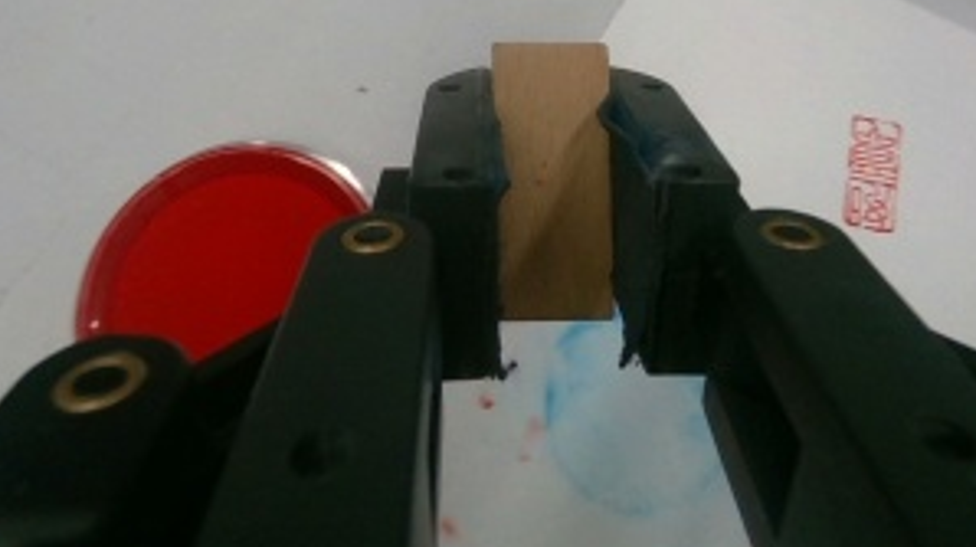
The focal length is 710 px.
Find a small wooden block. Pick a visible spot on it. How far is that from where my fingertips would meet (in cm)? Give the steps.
Where the fingertips would meet: pixel (539, 146), depth ~ 10.8 cm
Small wooden block: pixel (548, 73), depth ~ 10.3 cm
Forward = object depth - fingertip depth = 10.3 - 10.8 = -0.5 cm
Right of the fingertips ~ 0.1 cm
Down from the fingertips ~ -1.0 cm
Total distance = sqrt(forward**2 + right**2 + down**2) = sqrt((-0.5)**2 + 0.1**2 + (-1.0)**2) = 1.1 cm
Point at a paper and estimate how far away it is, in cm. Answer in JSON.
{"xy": [892, 126], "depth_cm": 19.4}
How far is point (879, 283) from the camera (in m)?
0.070
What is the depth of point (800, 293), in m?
0.069
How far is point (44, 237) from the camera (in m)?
0.191
